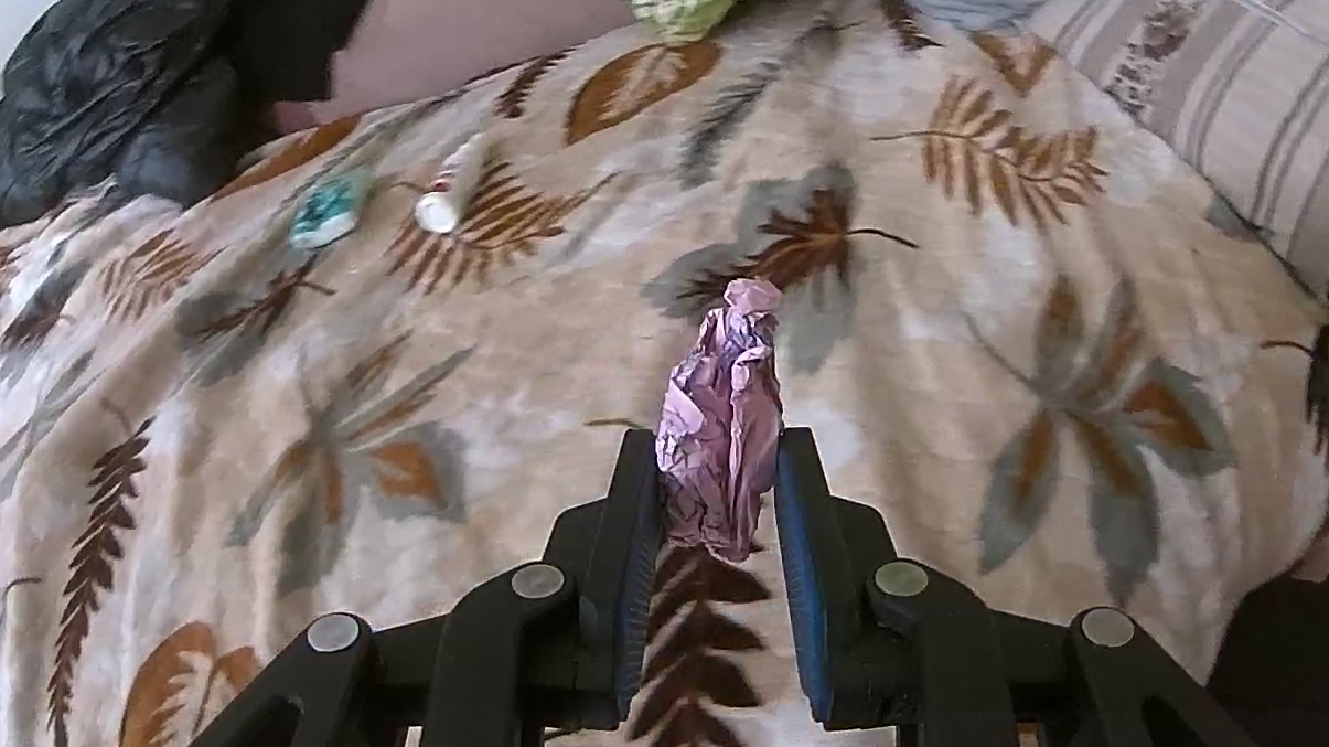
Seen from the camera, does reaching the teal wrapper at (330, 207) from its right put the hand between the crumpled pink wrapper at (727, 412) and the teal wrapper at (330, 207)?
Answer:
yes
Would it be incorrect to say the crumpled pink wrapper at (727, 412) sits farther from the lens than the teal wrapper at (330, 207)?
Answer:
yes
Seen from behind a backlit sign showing this photo, does the teal wrapper at (330, 207) appear to the left or right of the crumpled pink wrapper at (727, 412)?
Answer:
right
Under the convention that brightness falls off with distance from the lens in a depth image, which object shows up more dimly, the teal wrapper at (330, 207) or the crumpled pink wrapper at (727, 412)?
Answer:
the teal wrapper
